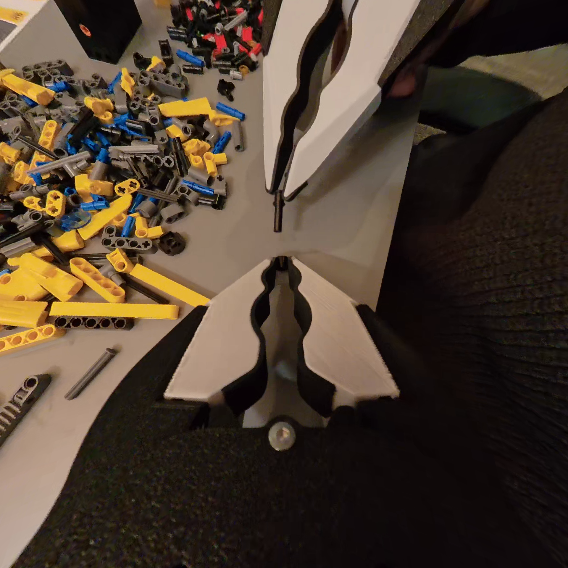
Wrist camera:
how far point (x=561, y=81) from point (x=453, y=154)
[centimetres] 197.3
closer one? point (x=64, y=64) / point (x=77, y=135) point (x=77, y=135)
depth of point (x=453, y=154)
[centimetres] 21.4
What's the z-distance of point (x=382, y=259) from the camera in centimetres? 16.8
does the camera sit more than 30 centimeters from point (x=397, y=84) No.
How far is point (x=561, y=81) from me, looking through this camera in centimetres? 128.3
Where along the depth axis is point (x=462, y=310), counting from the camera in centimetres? 13.0
